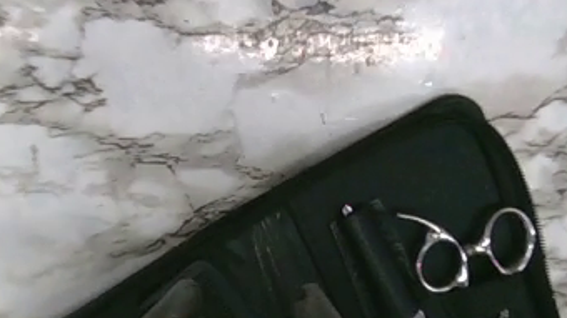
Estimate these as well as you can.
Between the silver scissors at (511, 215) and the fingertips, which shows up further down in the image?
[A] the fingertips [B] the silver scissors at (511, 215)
A
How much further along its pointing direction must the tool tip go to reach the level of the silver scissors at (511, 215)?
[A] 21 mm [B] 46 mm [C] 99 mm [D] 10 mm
C
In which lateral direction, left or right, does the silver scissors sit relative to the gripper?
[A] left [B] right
B
